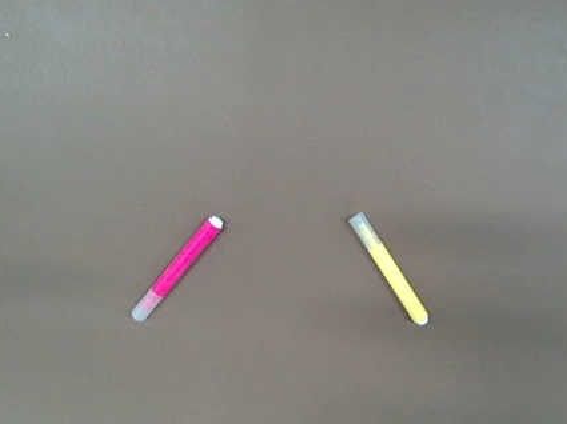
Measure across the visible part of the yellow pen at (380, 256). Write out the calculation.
Real span ≈ 13.6 cm
Endpoints: (354, 214), (425, 325)
Span in pixels = √((425 − 354)² + (325 − 214)²) = 132 px
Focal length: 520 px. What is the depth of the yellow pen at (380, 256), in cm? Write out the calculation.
Distance = focal length × real span ÷ span in pixels = 520 × 13.6 ÷ 132 = 53.6 cm
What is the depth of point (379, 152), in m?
0.480
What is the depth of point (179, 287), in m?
0.514
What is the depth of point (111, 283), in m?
0.512
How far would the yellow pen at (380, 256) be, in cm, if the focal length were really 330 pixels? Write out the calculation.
Distance = focal length × real span ÷ span in pixels = 330 × 13.6 ÷ 132 = 34.0 cm
